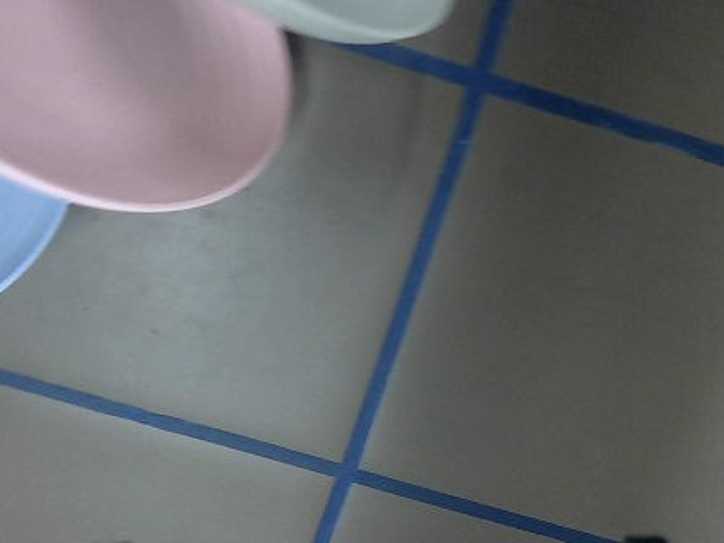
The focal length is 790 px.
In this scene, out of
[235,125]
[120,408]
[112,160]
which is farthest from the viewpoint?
[120,408]

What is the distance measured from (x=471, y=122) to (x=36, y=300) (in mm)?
251

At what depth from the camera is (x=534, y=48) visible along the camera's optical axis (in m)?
0.396

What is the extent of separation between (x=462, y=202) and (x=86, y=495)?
27.7cm

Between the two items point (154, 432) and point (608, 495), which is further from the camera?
point (608, 495)

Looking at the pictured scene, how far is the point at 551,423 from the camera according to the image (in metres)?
0.463

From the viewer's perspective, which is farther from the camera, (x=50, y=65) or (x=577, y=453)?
(x=577, y=453)

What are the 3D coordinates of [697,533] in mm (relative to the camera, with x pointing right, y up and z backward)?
(203, -159, -493)

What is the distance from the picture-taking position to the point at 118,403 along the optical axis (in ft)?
1.458

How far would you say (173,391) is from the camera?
0.444m

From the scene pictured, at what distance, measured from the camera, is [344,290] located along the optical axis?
1.413ft

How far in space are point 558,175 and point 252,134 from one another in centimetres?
16.4

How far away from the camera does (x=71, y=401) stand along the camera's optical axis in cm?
44.2

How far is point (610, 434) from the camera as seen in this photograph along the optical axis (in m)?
0.467

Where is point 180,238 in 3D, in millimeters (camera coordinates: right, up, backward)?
(-96, 17, -416)

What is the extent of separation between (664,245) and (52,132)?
31.4 cm

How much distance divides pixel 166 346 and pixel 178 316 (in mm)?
20

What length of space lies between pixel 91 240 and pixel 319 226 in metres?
0.121

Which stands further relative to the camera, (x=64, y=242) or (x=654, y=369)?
(x=654, y=369)

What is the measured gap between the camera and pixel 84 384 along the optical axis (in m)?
0.439

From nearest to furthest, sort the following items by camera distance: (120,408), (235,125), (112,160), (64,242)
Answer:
(112,160)
(235,125)
(64,242)
(120,408)

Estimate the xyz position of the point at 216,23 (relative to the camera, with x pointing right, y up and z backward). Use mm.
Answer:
(-68, 116, -366)

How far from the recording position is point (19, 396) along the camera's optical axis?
438mm
